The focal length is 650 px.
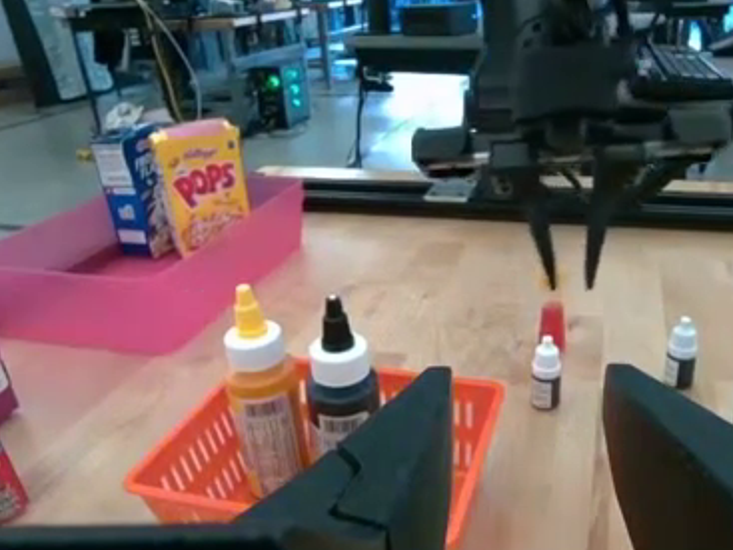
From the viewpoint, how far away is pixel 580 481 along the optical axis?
0.341m

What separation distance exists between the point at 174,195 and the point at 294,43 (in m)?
4.904

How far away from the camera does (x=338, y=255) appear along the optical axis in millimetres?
663

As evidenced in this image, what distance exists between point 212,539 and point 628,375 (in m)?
0.075

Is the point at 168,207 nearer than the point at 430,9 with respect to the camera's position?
Yes

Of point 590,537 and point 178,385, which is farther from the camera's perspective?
point 178,385

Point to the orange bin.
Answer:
(472,433)

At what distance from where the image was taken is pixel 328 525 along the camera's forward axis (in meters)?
0.059

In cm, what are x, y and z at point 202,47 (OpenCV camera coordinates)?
(-115.8, -164.5, 487.6)

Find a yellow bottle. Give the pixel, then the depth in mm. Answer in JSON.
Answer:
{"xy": [254, 389], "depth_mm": 323}

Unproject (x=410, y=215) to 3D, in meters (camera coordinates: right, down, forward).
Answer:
(0.053, -0.069, 0.748)

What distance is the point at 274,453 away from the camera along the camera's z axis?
33.8cm

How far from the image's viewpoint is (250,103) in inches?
191.23

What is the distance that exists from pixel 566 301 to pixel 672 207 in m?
0.225

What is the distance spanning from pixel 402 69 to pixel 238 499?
100.1cm

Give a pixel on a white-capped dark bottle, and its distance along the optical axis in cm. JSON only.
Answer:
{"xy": [548, 383], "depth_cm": 39.1}

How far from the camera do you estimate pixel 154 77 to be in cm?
504.2

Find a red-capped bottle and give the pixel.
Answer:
(550, 325)

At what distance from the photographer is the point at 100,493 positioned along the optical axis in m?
0.384

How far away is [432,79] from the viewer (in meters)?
1.188

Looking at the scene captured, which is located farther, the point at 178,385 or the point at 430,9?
the point at 430,9
